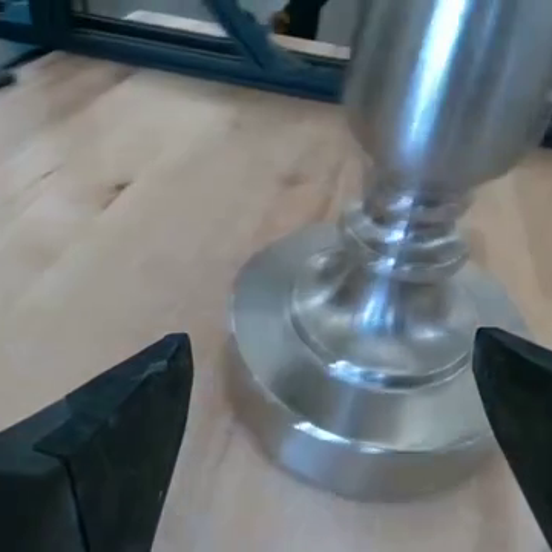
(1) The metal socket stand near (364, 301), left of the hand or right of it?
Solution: Right.
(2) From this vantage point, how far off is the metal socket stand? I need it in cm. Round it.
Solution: Approximately 19 cm.
